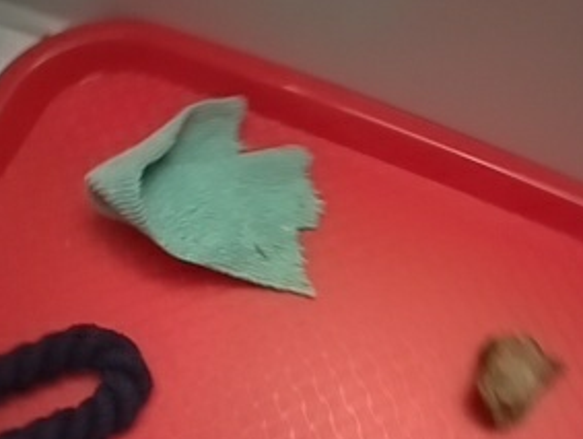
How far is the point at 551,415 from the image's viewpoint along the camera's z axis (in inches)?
11.00

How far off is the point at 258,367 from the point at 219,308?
0.031 meters

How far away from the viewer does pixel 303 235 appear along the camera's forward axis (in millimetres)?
313

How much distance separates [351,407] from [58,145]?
0.591 ft

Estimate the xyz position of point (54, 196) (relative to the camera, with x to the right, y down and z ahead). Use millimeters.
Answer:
(-106, -10, 320)

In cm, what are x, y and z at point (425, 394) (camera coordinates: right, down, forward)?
(5.6, 7.4, 28.2)

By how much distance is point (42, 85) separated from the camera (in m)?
0.340

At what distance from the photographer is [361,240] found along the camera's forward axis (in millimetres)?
314

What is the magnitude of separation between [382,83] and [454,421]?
0.162m

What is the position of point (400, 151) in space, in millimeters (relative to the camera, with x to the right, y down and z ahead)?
(52, -33, 331)

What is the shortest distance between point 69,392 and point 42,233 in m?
0.072

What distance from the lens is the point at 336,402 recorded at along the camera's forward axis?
28.0 centimetres

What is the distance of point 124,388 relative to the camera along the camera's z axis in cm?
27.3

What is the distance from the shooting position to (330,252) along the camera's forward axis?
0.310 meters

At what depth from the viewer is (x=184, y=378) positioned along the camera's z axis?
0.283 meters

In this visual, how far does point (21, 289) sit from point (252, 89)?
0.140m

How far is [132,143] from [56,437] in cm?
13.8

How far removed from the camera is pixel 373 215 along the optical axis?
1.050 ft
